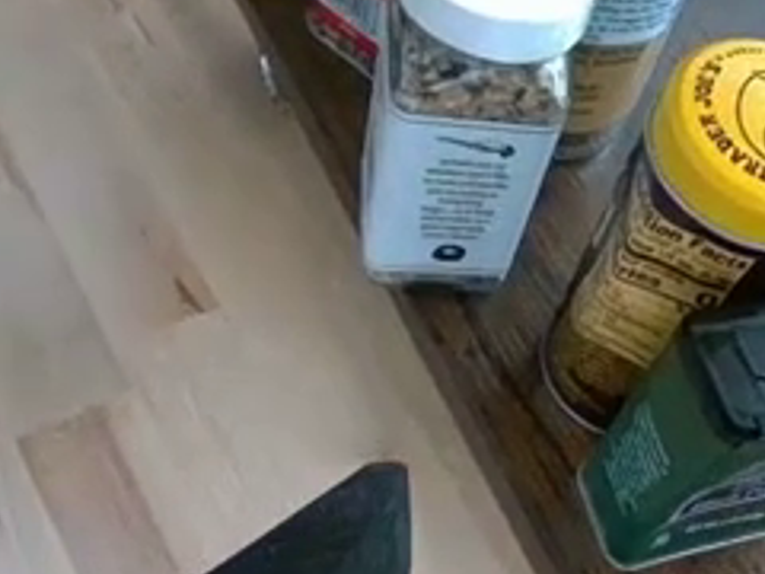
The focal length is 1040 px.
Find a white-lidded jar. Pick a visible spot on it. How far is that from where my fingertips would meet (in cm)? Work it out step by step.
Where the fingertips would meet: at (622, 506), depth: about 10.9 cm
White-lidded jar: at (479, 71), depth: about 22.7 cm
Ahead = object depth - fingertip depth = 22.7 - 10.9 = 11.8 cm
Right of the fingertips: about -2.0 cm
Down from the fingertips: about -7.5 cm
Total distance = sqrt(ahead^2 + right^2 + down^2) = sqrt(11.8^2 + (-2.0)^2 + (-7.5)^2) = 14.1 cm
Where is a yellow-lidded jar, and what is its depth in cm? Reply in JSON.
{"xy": [734, 202], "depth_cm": 20.7}
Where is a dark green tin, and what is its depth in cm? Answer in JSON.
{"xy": [757, 419], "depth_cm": 20.7}
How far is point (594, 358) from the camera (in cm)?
26.9
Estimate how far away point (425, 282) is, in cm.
29.8
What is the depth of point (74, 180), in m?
0.425
